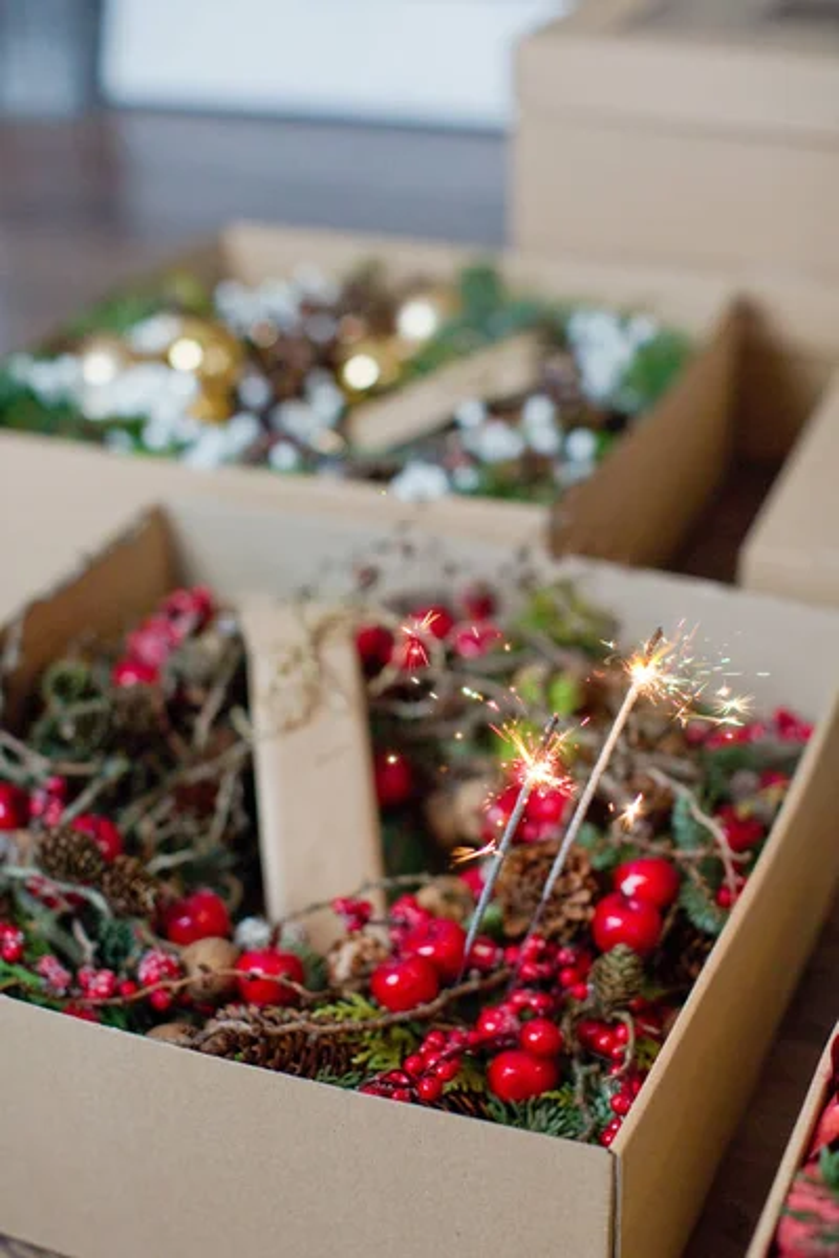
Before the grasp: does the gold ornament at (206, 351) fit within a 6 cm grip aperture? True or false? true
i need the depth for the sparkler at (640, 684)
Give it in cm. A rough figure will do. about 98 cm
